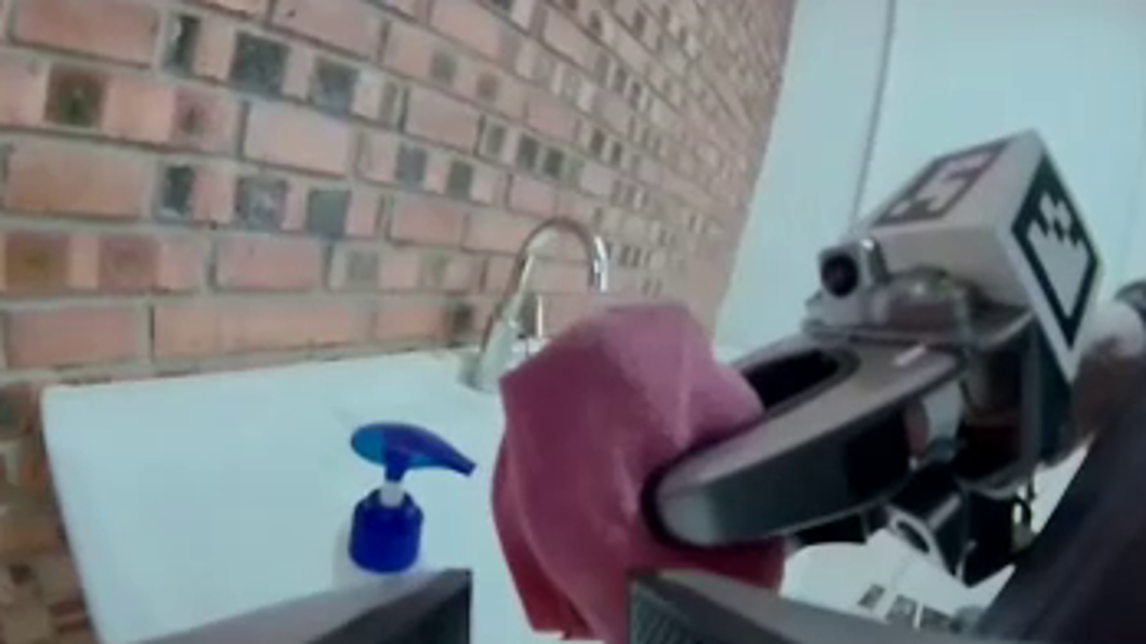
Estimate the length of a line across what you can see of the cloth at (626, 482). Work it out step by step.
Actual size: about 9.9 cm
Edges: (504, 556), (760, 403)
Apparent size = sqrt((760 - 504)^2 + (556 - 403)^2) = 298 px
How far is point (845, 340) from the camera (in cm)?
17.3
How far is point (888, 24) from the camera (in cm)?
141.8
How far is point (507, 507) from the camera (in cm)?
16.2
